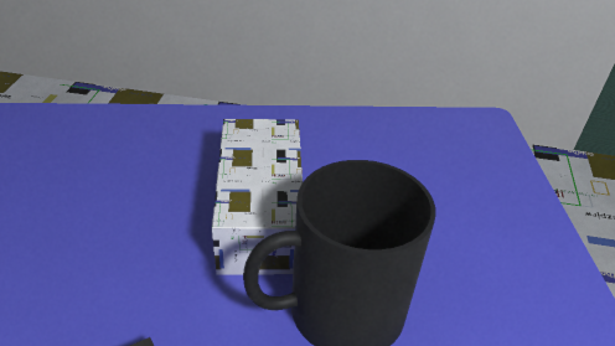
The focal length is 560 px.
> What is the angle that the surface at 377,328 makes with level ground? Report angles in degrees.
around 90 degrees
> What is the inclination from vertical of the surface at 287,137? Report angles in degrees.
around 90 degrees
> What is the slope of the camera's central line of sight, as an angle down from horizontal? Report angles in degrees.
around 39 degrees
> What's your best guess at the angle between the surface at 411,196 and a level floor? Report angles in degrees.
around 90 degrees
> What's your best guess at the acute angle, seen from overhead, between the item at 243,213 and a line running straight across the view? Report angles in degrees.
around 87 degrees
